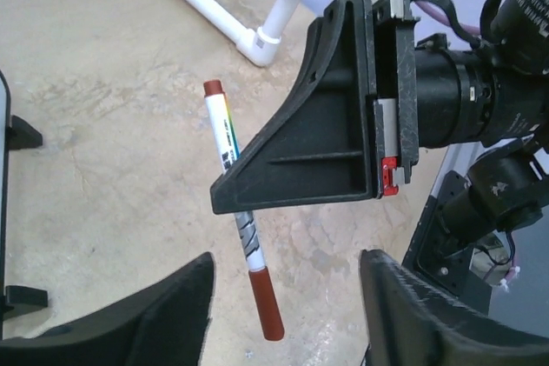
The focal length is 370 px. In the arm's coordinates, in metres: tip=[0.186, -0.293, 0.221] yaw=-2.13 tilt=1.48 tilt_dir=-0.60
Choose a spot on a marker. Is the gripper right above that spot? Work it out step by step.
Marker: at (268, 312)
Where the gripper would land: (205, 361)
Error right in the picture ≈ 0.010 m
Error up in the picture ≈ -0.001 m
Picture right, in the arm's axes = (cos(yaw), sin(yaw)) = (cos(-2.13), sin(-2.13)) = (-0.531, -0.848)
Picture up, in the arm's axes = (-sin(yaw), cos(yaw)) = (0.848, -0.531)
Move = error right × picture right + error up × picture up = 0.010 × (-0.531, -0.848) + (-0.001) × (0.848, -0.531) = (-0.006, -0.008) m
New position = tip + move = (0.186, -0.293) + (-0.006, -0.008) = (0.180, -0.301) m
Distance to move = √((-0.006)² + (-0.008)²) = 0.010 m
Lined up (within 0.02 m)? 0.010 < 0.02, so yes
